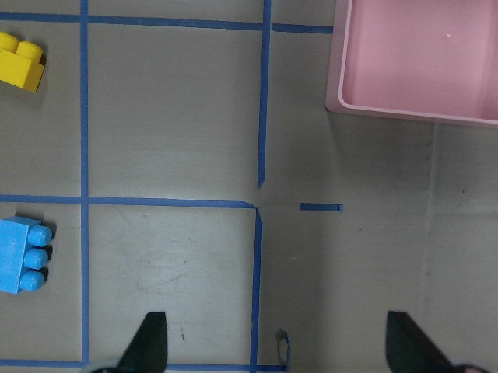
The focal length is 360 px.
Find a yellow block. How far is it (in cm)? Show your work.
Position in the image: (21, 70)
Opposite edges: (10, 83), (25, 41)
Apparent size = √((25 − 10)² + (83 − 41)²) = 45 px
Physical size ≈ 5.6 cm
Depth = focal length × physical size ÷ apparent size = 360 × 5.6 ÷ 45 = 44.8 cm
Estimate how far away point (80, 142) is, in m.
0.488
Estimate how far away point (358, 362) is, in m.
0.525
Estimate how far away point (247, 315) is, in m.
0.515
